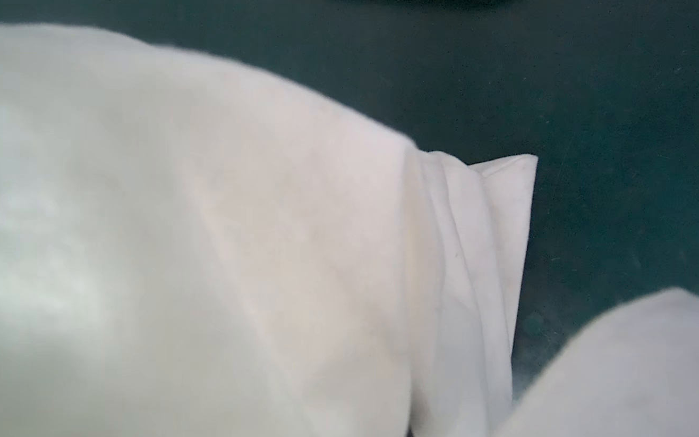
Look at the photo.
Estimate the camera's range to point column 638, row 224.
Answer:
0.206 m.
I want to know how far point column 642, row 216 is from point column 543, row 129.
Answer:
0.074 m.
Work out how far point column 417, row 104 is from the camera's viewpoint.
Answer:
0.252 m.
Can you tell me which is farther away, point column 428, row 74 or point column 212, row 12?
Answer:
Point column 212, row 12.
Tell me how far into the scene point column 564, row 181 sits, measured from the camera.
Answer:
0.219 m.
